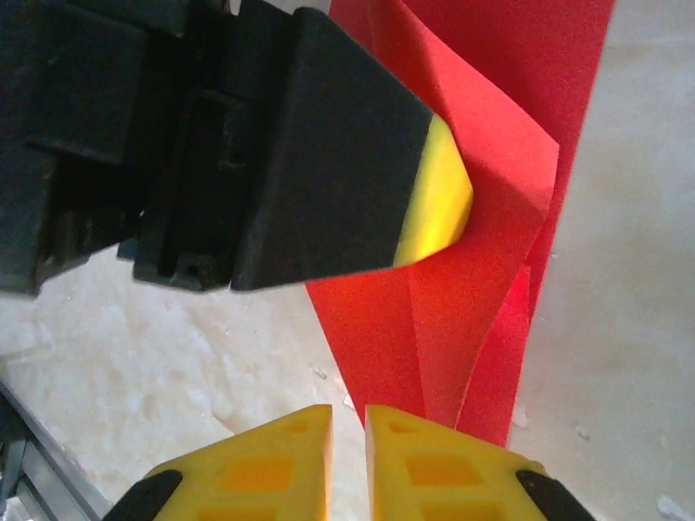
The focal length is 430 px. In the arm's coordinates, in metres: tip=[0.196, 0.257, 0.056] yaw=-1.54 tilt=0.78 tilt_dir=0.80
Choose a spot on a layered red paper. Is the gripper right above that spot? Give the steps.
Layered red paper: at (428, 335)
Spot straight below the gripper: (433, 389)
Error right in the picture ≈ -0.002 m
Error up in the picture ≈ 0.016 m
Picture right, in the arm's axes = (cos(yaw), sin(yaw)) = (cos(-1.54), sin(-1.54)) = (0.031, -1.000)
Picture up, in the arm's axes = (-sin(yaw), cos(yaw)) = (1.000, 0.031)
Move = error right × picture right + error up × picture up = -0.002 × (0.031, -1.000) + 0.016 × (1.000, 0.031) = (0.016, 0.002) m
Goal = tip + move = (0.196, 0.257) + (0.016, 0.002) = (0.212, 0.259) m
Length of the move = √(0.016² + 0.002²) = 0.016 m
Lined up (within 0.02 m)? 0.016 < 0.02, so yes
